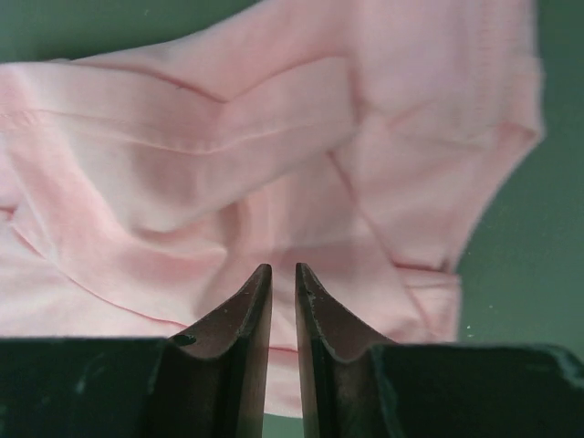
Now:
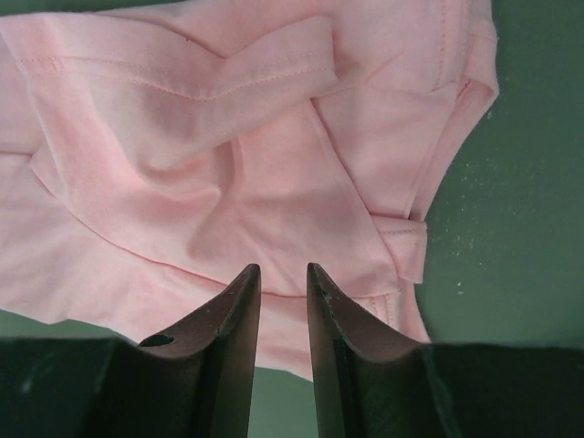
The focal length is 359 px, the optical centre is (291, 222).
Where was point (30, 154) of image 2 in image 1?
[11, 210]
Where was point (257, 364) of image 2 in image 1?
[274, 415]
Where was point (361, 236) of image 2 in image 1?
[386, 292]
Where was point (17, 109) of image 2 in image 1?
out of view
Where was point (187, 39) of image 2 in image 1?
[179, 86]
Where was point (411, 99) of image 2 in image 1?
[442, 146]
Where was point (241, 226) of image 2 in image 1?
hidden
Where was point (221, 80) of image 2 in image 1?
[221, 131]
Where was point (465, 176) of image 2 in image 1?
[500, 221]
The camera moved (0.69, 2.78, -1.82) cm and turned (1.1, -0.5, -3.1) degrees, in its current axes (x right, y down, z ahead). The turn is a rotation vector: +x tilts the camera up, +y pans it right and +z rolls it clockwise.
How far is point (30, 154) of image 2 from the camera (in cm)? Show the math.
In image 1: (11, 210)
Lens distortion: small
With the camera's turn undone = (11, 210) rotated by (-1.1, 0.5, 3.1) degrees = (17, 202)
Disparity in y = 202 − 154 = 48 px
Pixels from centre = 202 − 222 = -20 px
Depth = (focal length × move down − pixels from centre × move ahead) ÷ disparity = (359 × 2.78 − (-20) × (-1.82)) ÷ 48 = (998.02 − 36.4) ÷ 48 = 961.62 ÷ 48 = 20.0 cm
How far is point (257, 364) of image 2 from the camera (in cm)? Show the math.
In image 1: (274, 415)
Lens distortion: small
With the camera's turn undone = (274, 415) rotated by (-1.1, 0.5, 3.1) degrees = (266, 423)
Disparity in y = 423 − 364 = 59 px
Pixels from centre = 423 − 222 = 201 px
Depth = (focal length × move down − pixels from centre × move ahead) ÷ disparity = (359 × 2.78 − 201 × (-1.82)) ÷ 59 = (998.02 − (-365.82)) ÷ 59 = 1363.84 ÷ 59 = 23.1 cm
